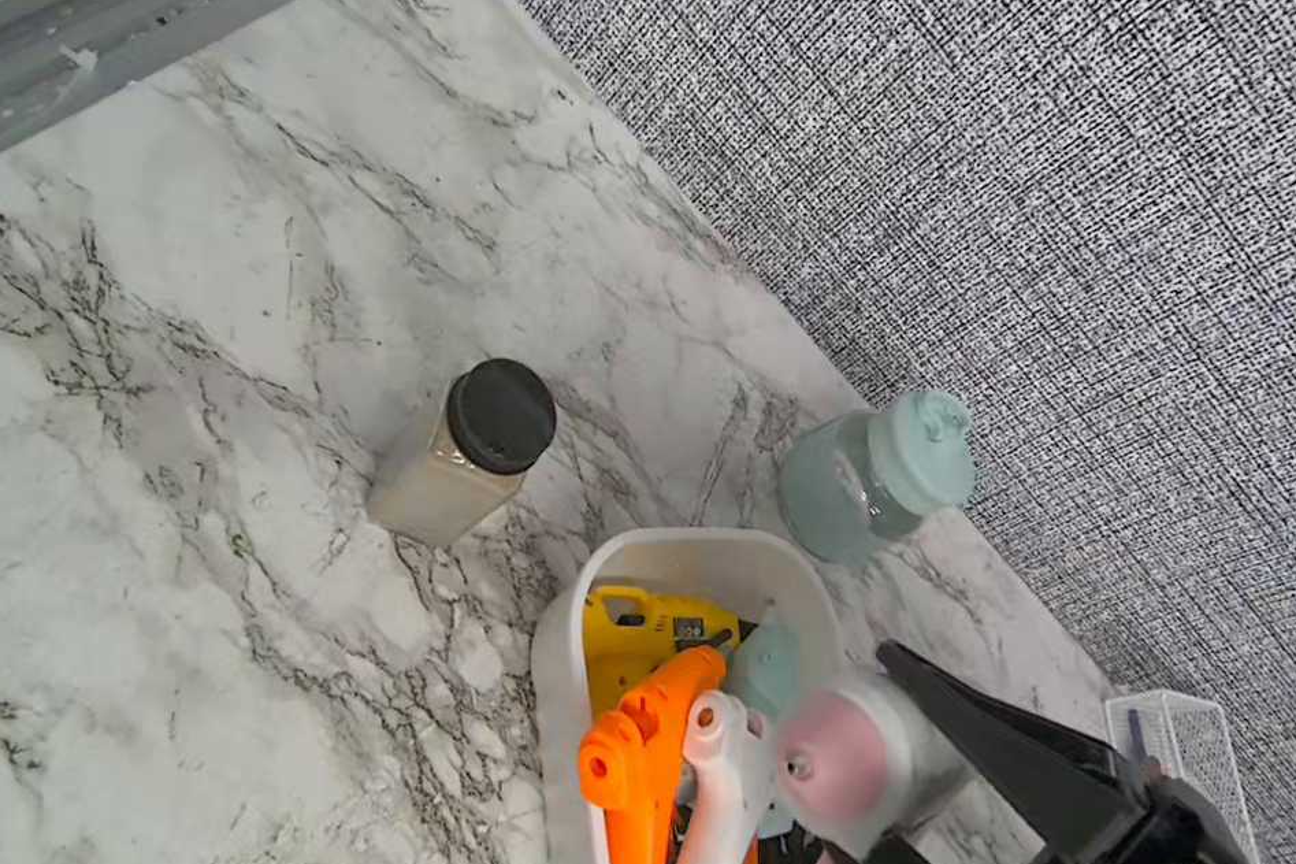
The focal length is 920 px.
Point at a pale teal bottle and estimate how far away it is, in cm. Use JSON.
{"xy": [868, 479], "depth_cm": 52.7}
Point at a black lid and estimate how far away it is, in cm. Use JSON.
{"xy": [502, 412], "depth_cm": 36.3}
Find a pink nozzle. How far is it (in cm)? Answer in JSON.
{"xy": [838, 763], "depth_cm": 25.5}
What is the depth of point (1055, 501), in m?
0.687
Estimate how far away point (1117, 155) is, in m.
0.537
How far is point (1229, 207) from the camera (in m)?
0.530
